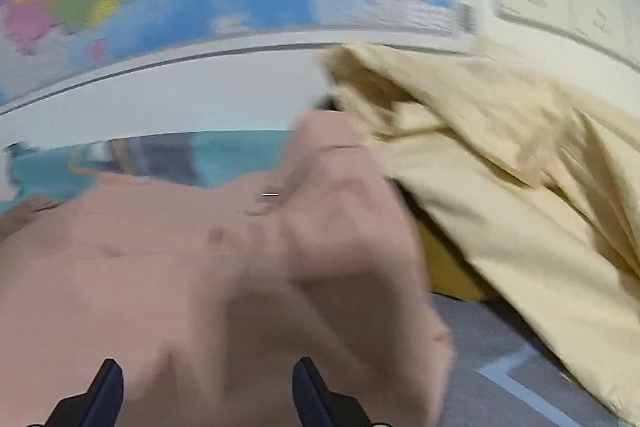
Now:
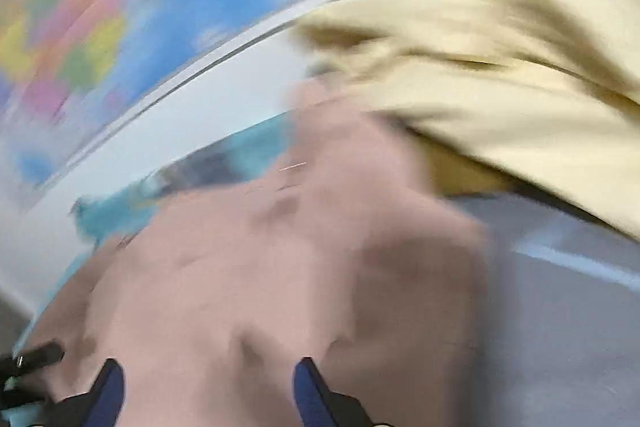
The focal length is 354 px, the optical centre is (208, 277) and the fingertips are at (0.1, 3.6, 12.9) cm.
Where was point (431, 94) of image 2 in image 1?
[455, 185]
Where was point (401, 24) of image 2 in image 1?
[448, 100]
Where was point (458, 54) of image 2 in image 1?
[493, 156]
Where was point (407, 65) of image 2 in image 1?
[436, 142]
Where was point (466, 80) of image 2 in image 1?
[489, 184]
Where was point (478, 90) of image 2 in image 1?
[498, 198]
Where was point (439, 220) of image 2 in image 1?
[423, 310]
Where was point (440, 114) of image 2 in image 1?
[449, 205]
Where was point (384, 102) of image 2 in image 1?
[394, 170]
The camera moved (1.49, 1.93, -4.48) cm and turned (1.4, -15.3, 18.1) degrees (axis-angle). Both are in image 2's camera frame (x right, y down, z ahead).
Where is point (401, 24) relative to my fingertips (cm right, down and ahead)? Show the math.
Same point in image 1: (448, 100)
Lens distortion: significant, but it mostly cancels in the depth
Corrected for the turn = (448, 100) rotated by (-1.4, 15.3, -18.1) degrees = (523, -25)
Parallax in x = 523 - 401 = 122 px
Pixels from centre = 523 - 208 = 315 px
Depth = (focal length × move right - pixels from centre × move ahead) / parallax = (354 × 1.49 - 315 × (-4.48)) / 122 = (527.46 - (-1411.2)) / 122 = 1938.66 / 122 = 15.9 cm
Right of the camera ≈ 12.5 cm
Down from the camera ≈ -16.4 cm
From the fingertips = (right, down, depth) - fingertips = (12.5, -16.4, 15.9) - (0.1, 3.6, 12.9) = (12.4, -20.0, 3.0) cm
Would the fingertips close on that exact spot? no
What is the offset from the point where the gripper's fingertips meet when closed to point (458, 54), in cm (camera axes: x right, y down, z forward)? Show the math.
Same point in image 1: (493, 156)
Lens distortion: significant, but it mostly cancels in the depth
Corrected for the turn = (493, 156) rotated by (-1.4, 15.3, -18.1) degrees = (614, 8)
Parallax in x = 614 - 458 = 156 px
Pixels from centre = 614 - 208 = 406 px
Depth = (focal length × move right - pixels from centre × move ahead) / parallax = (354 × 1.49 - 406 × (-4.48)) / 156 = (527.46 - (-1818.88)) / 156 = 2346.34 / 156 = 15.0 cm
Right of the camera ≈ 16.2 cm
Down from the camera ≈ -14.4 cm
From the fingertips = (right, down, depth) - fingertips = (16.2, -14.4, 15.0) - (0.1, 3.6, 12.9) = (16.1, -18.0, 2.1) cm
Would the fingertips close on that exact spot? no
